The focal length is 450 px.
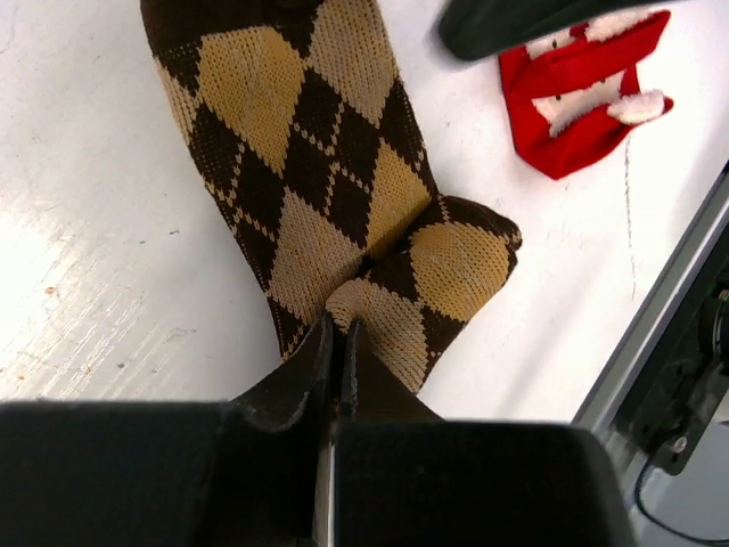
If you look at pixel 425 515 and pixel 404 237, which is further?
pixel 404 237

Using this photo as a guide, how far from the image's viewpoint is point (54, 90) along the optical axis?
0.417 ft

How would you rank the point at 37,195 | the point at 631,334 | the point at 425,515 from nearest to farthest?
the point at 425,515
the point at 37,195
the point at 631,334

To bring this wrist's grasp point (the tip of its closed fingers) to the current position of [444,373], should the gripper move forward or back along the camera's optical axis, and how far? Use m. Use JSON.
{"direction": "forward", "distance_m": 0.051}

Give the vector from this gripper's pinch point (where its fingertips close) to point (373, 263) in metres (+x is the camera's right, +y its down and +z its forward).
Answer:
(0.009, -0.022, 0.004)

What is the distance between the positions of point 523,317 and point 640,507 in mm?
166

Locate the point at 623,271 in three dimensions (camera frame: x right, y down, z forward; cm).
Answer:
(14.1, -0.3, 24.0)

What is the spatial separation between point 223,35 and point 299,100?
27 millimetres

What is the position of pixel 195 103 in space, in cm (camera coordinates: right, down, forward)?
(-4.9, -5.1, 12.9)

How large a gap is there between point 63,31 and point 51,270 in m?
0.069

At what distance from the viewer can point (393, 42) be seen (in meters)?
0.168

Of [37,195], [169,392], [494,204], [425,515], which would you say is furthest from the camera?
[494,204]

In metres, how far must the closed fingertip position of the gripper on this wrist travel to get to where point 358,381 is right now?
0.058

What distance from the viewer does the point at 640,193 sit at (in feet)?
0.776

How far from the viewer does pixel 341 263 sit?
5.96 inches

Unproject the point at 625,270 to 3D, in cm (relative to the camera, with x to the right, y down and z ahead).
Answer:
(14.3, -0.3, 24.0)

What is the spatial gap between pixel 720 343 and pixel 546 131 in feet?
0.569

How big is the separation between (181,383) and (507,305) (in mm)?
144

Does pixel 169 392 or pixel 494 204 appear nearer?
pixel 169 392

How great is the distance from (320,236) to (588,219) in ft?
0.485

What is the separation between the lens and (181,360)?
0.153 m

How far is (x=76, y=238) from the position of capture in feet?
0.443

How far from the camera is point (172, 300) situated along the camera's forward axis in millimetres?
149

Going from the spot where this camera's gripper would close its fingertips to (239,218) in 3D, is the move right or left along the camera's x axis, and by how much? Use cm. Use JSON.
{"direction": "left", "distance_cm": 3.4}

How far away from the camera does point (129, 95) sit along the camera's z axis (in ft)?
0.443

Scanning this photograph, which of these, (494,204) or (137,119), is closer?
(137,119)

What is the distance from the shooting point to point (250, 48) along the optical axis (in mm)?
128
